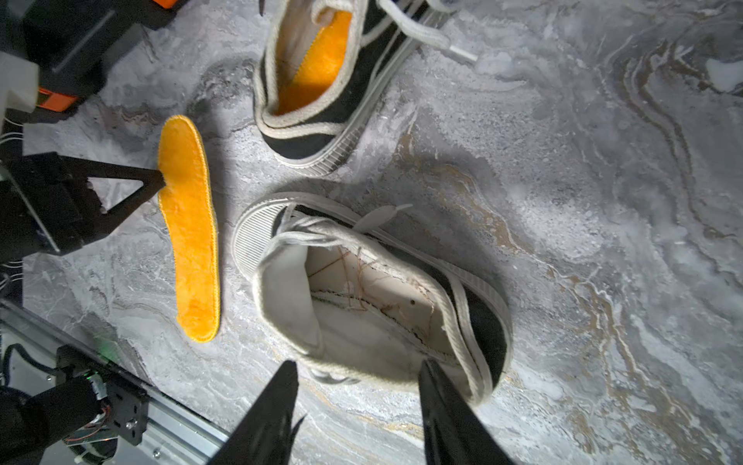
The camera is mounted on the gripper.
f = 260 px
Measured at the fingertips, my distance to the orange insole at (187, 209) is 28.5 cm.
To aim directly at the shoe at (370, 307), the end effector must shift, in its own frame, down.
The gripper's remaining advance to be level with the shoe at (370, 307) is 10.3 cm.
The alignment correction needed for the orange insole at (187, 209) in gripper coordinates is 19.6 cm to the left and 2.5 cm down.
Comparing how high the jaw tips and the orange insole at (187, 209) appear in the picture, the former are lower.
